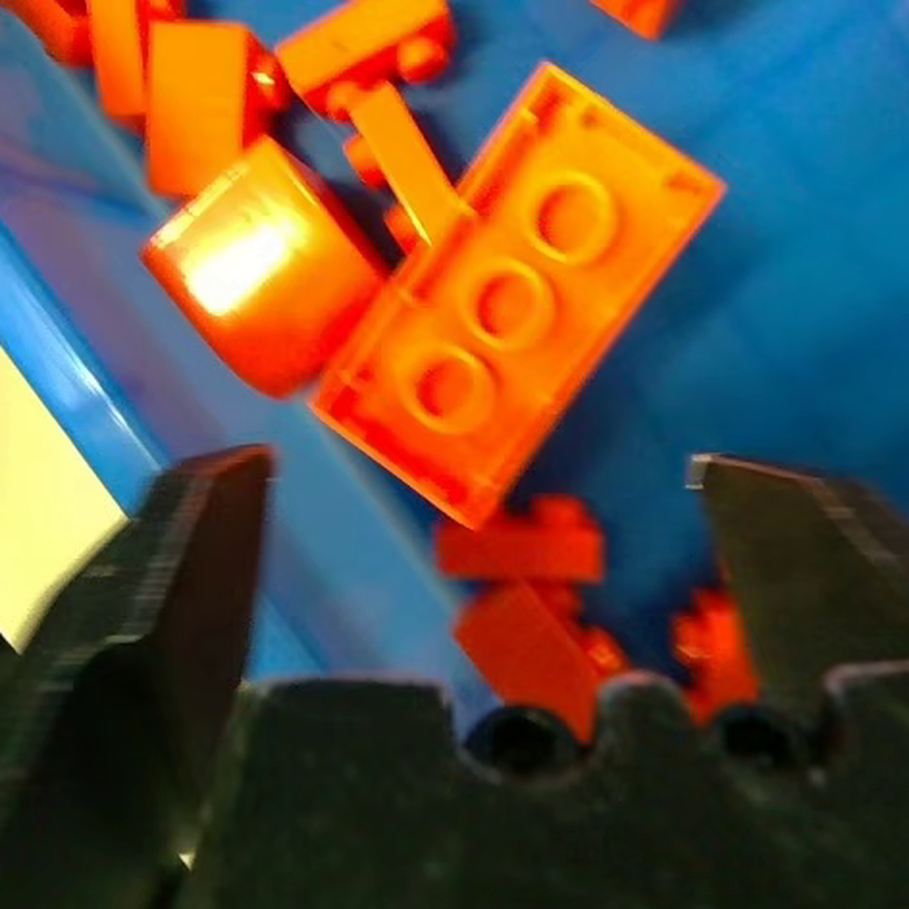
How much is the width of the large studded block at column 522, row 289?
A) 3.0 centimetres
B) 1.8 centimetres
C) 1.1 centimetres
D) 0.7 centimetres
A)
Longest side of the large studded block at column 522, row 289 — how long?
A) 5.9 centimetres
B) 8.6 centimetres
A)
